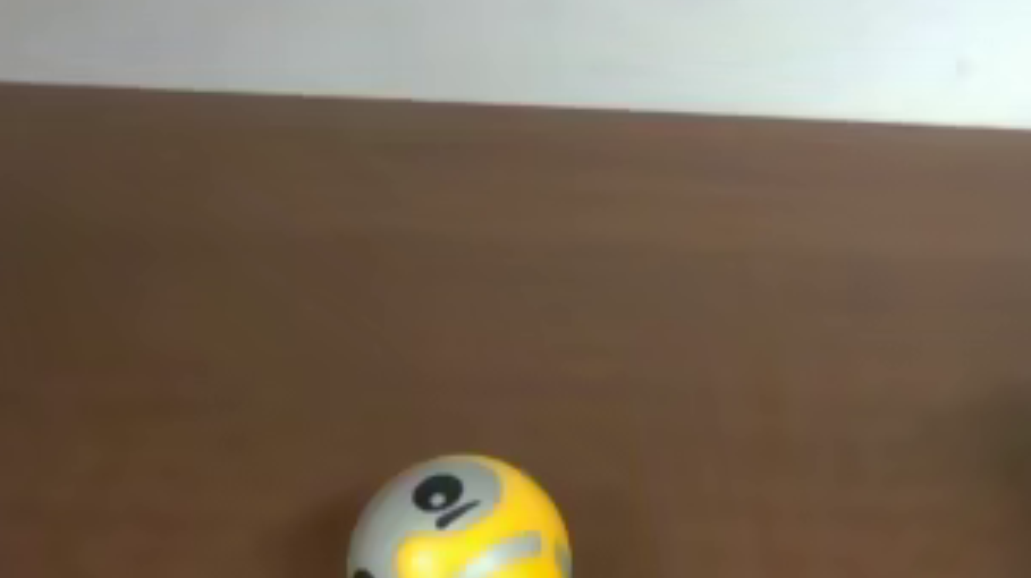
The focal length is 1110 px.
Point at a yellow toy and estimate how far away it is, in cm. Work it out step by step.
Pixel: (461, 545)
Edge pixels: (348, 569), (569, 569)
Size in the image = 569 - 348 = 221 px
Actual size ≈ 5.6 cm
Distance = focal length × actual size / size in the image = 1110 × 5.6 / 221 = 28.1 cm
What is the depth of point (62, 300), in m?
0.45
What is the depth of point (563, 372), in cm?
41.7
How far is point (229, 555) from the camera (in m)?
0.33
